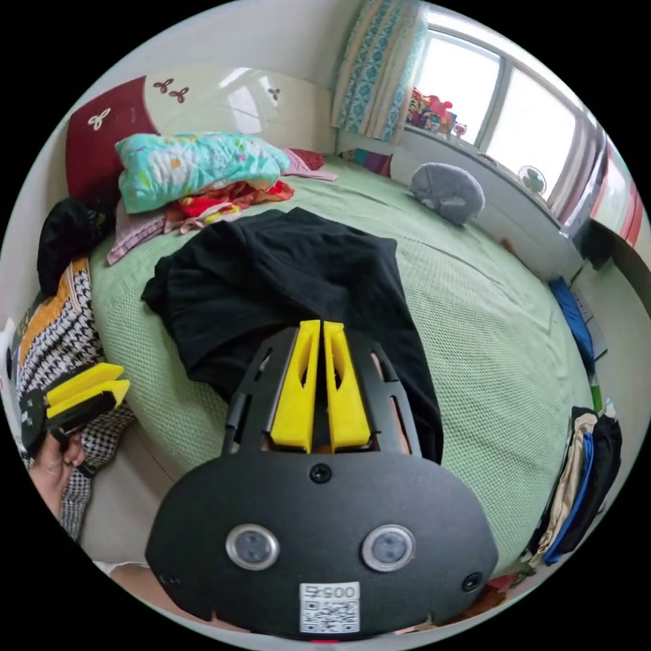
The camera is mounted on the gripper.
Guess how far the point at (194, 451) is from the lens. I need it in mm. roughly 156 mm
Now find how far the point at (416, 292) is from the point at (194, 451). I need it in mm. roughly 410 mm
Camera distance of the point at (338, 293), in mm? roughly 249 mm
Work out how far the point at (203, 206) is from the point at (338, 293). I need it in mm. roughly 410 mm
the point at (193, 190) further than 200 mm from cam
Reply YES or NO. YES
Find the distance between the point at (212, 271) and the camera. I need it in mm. roughly 231 mm
